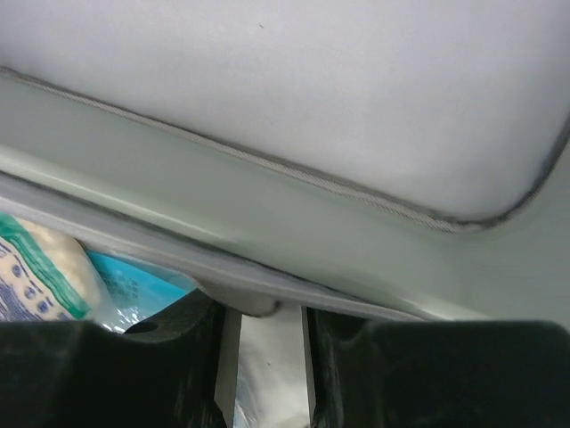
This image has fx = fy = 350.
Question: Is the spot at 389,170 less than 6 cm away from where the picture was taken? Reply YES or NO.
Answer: NO

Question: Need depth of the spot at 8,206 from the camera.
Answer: 6.4 cm from the camera.

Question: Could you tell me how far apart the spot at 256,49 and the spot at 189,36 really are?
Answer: That's roughly 2.5 cm.

